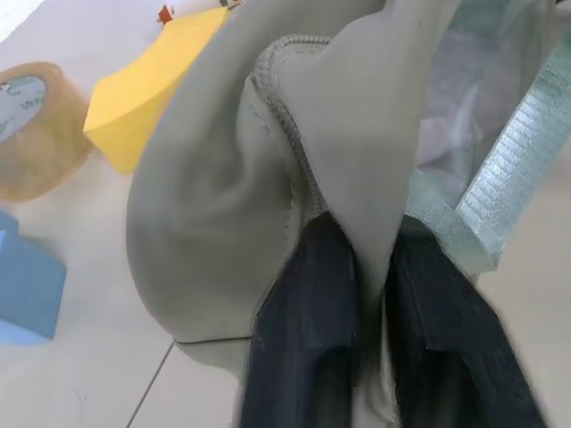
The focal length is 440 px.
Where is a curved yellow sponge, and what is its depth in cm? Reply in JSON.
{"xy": [132, 98], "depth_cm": 28.2}
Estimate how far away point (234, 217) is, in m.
0.095
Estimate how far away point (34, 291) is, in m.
0.249
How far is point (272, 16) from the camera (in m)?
0.102
